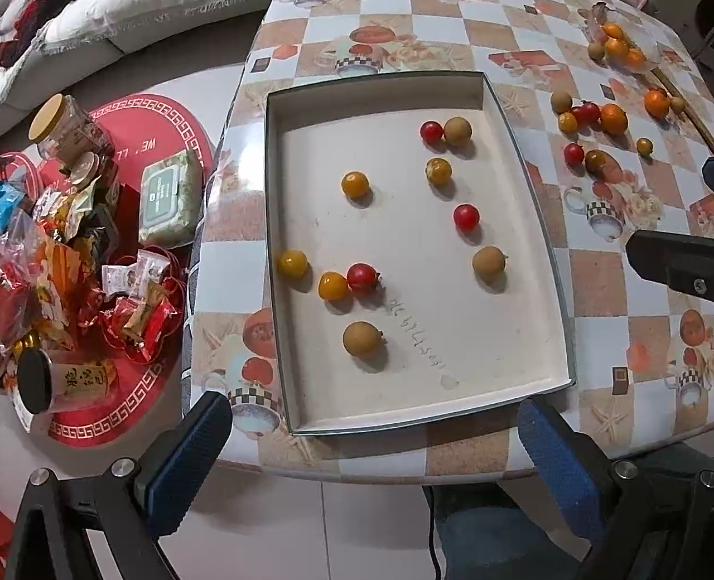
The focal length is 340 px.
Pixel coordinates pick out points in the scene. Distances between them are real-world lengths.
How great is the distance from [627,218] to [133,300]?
0.638 metres

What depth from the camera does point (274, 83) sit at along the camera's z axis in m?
0.319

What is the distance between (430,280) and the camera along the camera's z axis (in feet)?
0.857

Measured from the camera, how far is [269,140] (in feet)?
0.886

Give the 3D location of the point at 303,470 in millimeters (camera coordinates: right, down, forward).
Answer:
(-43, 143, 243)

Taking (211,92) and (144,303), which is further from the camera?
(211,92)

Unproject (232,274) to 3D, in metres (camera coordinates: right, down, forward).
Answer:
(-0.106, -0.013, 0.279)

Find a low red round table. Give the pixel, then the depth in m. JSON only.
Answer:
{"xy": [129, 388], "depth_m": 0.467}

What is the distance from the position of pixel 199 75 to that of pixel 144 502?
1.395 metres

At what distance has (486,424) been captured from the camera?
0.238 meters

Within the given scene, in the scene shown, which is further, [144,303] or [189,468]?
[144,303]

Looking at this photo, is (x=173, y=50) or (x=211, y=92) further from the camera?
(x=173, y=50)

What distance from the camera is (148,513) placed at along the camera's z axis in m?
0.055

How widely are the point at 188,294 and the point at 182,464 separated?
9.53 inches

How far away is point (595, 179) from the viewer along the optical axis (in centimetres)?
27.6

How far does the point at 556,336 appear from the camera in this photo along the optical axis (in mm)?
233

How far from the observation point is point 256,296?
0.899ft

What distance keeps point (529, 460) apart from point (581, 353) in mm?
101

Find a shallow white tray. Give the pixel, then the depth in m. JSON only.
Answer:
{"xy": [531, 227], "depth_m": 0.251}
